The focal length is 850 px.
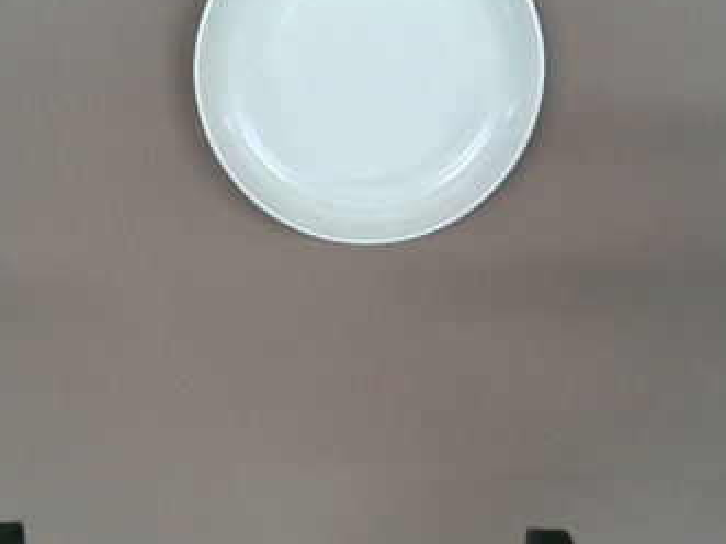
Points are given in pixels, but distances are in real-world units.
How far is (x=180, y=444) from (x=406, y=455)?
157 millimetres

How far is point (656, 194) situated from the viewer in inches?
21.01

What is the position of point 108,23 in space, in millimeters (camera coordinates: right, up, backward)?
(-148, 145, -482)

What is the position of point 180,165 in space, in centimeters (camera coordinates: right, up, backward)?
(-11.2, 6.5, -51.6)

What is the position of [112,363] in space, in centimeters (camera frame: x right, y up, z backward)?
(-16.7, -6.1, -56.5)

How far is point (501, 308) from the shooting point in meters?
0.560

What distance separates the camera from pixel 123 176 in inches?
20.35

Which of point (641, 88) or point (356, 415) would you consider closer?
point (641, 88)

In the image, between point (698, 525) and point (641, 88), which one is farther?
point (698, 525)

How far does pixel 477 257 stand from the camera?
54.6 centimetres

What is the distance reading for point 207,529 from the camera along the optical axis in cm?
61.8

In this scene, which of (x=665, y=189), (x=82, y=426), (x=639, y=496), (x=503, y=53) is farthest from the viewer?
(x=639, y=496)

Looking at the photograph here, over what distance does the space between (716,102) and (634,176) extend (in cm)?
6.4

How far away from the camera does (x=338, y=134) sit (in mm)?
509

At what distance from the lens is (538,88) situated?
1.582ft

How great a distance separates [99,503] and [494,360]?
0.298 metres

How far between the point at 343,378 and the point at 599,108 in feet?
0.785

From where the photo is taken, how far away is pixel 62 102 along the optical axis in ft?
1.635

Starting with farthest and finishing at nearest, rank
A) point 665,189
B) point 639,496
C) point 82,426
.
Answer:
point 639,496 > point 82,426 > point 665,189

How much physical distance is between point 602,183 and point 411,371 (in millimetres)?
175

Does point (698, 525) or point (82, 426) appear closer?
point (82, 426)

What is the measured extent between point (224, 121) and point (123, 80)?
0.218ft

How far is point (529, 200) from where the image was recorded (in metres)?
0.532
